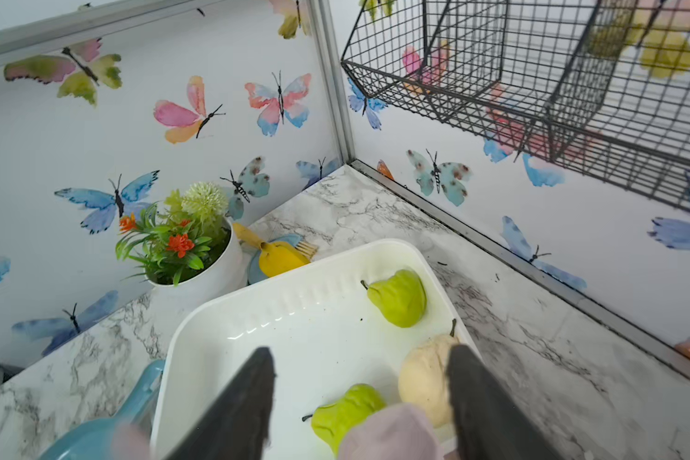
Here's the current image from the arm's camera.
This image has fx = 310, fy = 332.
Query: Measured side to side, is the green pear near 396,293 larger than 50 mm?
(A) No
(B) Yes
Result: B
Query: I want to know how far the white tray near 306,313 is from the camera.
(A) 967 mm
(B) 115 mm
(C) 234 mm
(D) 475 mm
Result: D
